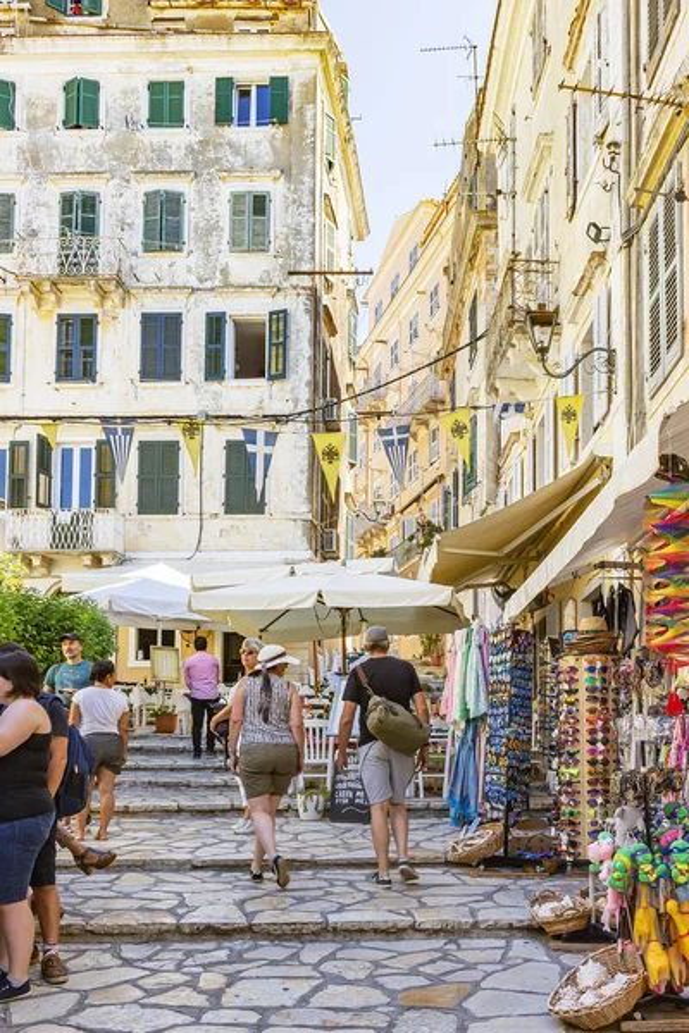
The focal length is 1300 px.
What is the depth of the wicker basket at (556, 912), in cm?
758.2
